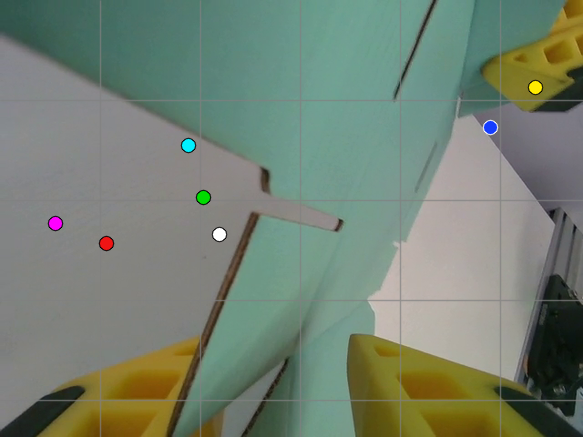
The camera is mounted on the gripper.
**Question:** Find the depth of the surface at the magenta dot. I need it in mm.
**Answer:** The surface at the magenta dot sits about 211mm away.

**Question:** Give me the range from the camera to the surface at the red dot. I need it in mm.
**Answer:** Roughly 222mm from the viewpoint.

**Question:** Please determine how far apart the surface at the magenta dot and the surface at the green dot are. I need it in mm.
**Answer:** About 99mm, straight-line.

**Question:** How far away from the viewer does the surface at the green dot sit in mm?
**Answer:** Roughly 274mm from the viewpoint.

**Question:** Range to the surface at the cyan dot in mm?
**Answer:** Looks like 288mm.

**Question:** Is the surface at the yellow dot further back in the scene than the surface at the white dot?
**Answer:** No

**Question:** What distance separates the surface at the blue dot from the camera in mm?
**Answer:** It's 667mm away.

